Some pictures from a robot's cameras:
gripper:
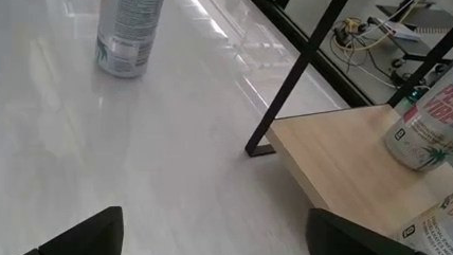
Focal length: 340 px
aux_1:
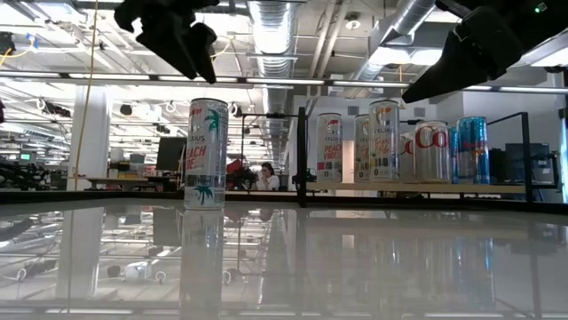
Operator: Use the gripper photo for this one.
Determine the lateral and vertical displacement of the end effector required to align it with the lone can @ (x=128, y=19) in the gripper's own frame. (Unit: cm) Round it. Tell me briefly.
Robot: 6 centimetres left and 7 centimetres up in the gripper's frame.
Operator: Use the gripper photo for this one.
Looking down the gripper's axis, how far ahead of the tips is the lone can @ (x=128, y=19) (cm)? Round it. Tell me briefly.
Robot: Close to 26 centimetres.
